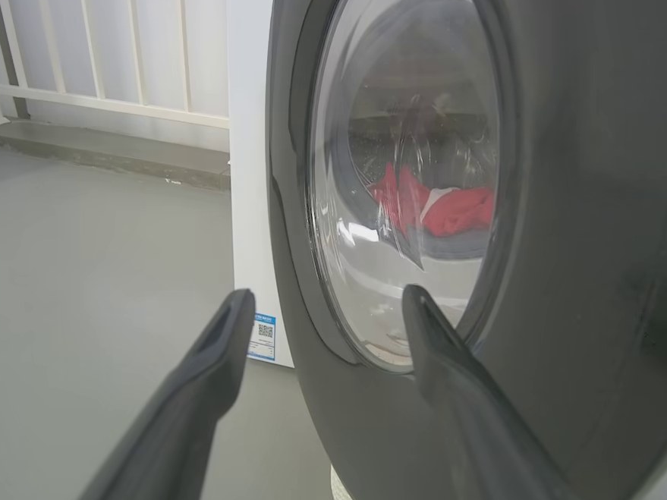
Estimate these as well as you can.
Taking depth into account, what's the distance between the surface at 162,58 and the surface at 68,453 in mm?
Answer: 1124 mm
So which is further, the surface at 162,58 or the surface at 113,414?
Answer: the surface at 162,58
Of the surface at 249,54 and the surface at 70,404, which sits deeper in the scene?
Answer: the surface at 70,404
